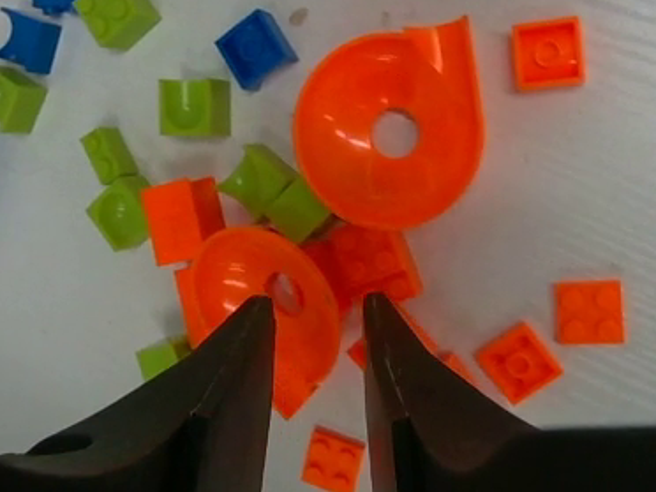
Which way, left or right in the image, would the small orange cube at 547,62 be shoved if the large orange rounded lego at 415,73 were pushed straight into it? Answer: right
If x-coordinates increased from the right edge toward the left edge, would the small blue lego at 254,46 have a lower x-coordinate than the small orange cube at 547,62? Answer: no
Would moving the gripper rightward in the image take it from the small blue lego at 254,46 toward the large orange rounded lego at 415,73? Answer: yes
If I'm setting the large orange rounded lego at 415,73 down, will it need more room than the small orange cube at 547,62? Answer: yes
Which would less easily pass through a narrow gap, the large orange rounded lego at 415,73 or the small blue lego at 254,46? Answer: the large orange rounded lego
